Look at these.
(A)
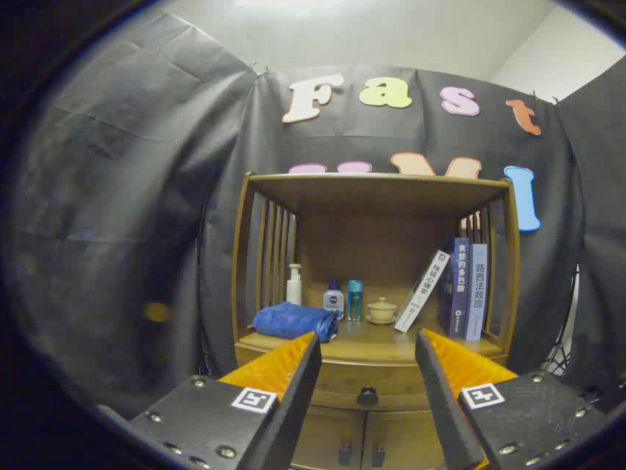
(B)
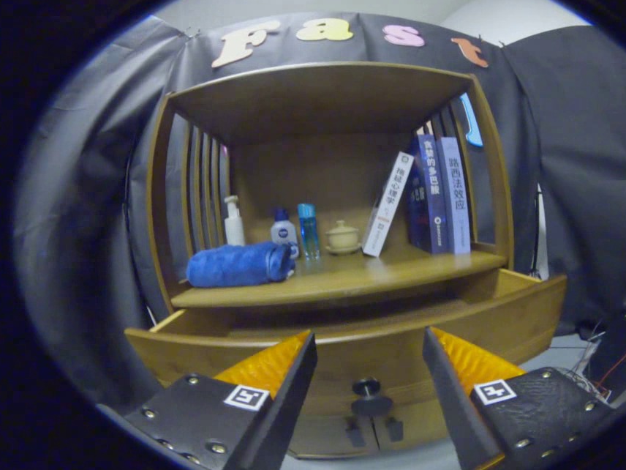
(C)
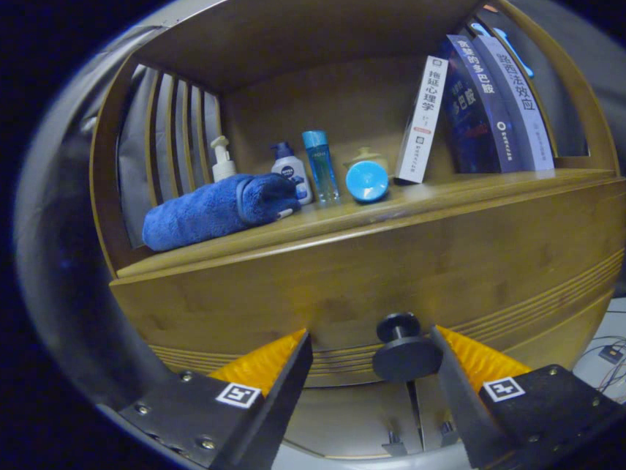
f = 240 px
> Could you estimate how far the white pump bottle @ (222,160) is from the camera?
40.9 cm
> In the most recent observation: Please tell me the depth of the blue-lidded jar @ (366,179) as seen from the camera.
16.4 cm
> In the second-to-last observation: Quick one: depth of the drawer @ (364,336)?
18.5 cm
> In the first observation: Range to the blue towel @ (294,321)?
48.1 cm
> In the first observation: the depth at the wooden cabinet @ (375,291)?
71.9 cm
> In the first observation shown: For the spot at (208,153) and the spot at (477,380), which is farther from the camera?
the spot at (208,153)
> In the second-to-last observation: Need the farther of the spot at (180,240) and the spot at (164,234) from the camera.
the spot at (180,240)
